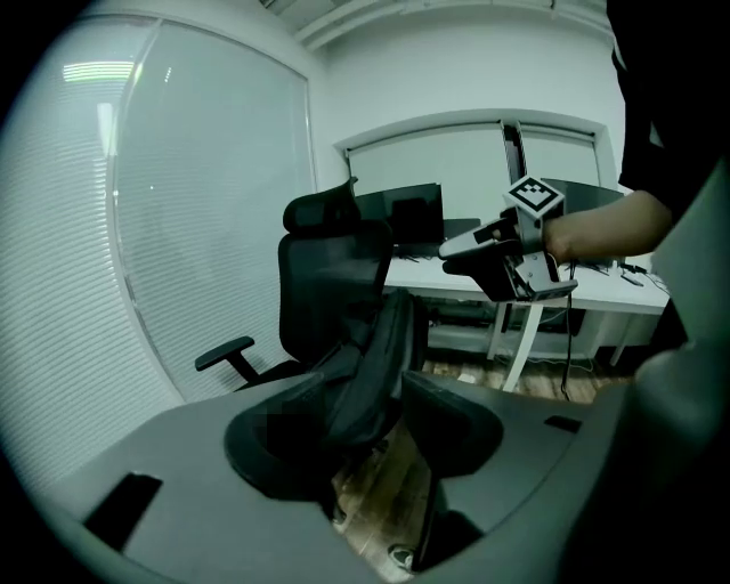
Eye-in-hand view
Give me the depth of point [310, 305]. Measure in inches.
24.6
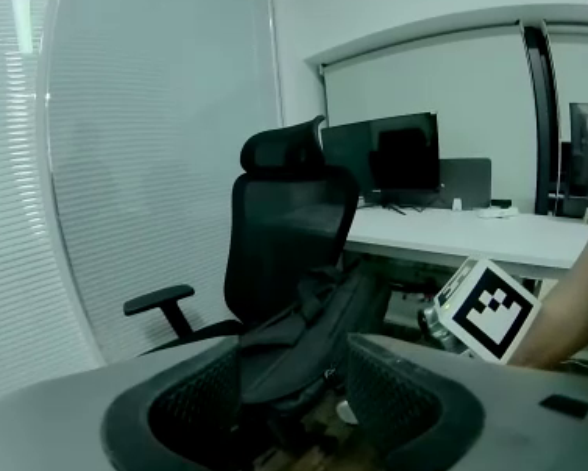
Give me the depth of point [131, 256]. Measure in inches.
32.9
